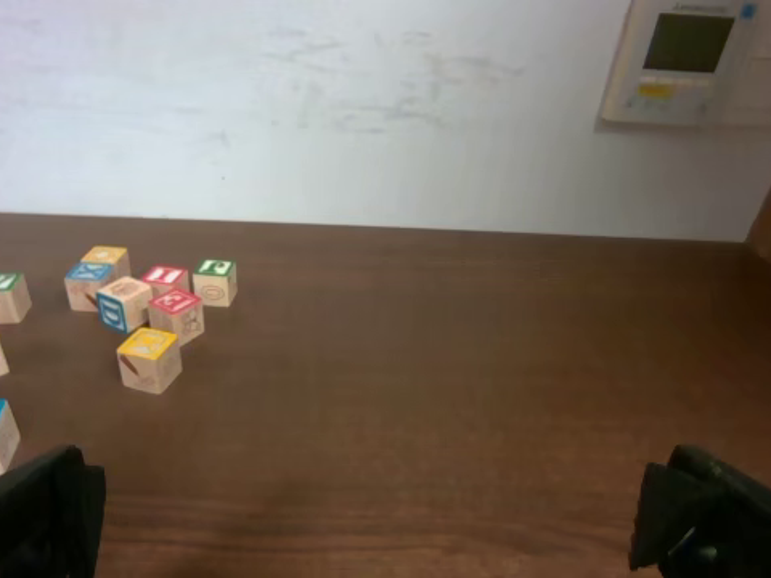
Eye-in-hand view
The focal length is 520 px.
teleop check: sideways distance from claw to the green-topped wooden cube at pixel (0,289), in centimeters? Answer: 27.0 left
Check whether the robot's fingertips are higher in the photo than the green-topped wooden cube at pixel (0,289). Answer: no
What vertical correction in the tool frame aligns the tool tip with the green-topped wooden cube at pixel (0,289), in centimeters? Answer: 9.8 down
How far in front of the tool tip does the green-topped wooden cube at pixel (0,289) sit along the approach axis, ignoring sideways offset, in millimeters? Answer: 293
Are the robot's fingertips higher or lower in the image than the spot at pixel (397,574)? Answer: higher
